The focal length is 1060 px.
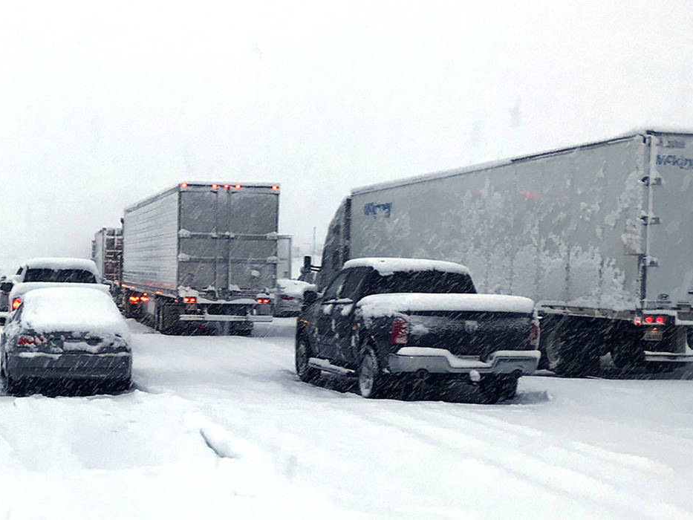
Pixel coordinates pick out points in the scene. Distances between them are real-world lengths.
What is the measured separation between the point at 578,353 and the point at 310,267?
422 inches

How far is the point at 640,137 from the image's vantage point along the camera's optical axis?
47.4 feet

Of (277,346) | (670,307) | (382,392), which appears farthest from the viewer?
(277,346)

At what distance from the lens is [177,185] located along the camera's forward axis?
954 inches

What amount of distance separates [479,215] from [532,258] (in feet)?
6.73

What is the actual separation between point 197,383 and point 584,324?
610cm

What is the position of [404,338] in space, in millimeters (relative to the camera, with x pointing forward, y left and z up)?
(11614, -634, -857)

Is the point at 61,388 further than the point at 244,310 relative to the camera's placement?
No

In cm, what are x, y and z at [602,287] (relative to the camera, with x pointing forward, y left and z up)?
(1514, -365, -39)

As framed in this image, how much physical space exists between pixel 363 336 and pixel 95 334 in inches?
128

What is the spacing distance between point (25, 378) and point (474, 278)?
29.5 feet

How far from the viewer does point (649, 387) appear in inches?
547

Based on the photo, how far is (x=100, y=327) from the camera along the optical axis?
42.4 ft

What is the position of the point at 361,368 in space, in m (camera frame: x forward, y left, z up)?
(12.46, -0.17, -1.28)

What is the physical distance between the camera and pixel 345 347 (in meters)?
13.0

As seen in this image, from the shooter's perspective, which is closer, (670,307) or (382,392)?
(382,392)

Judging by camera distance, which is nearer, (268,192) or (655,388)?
(655,388)

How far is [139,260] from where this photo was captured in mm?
30637

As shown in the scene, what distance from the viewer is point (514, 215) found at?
1769cm

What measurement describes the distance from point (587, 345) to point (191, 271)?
1077 cm

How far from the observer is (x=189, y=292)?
24079 mm

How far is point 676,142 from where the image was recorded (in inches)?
571

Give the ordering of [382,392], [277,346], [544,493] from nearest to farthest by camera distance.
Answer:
1. [544,493]
2. [382,392]
3. [277,346]
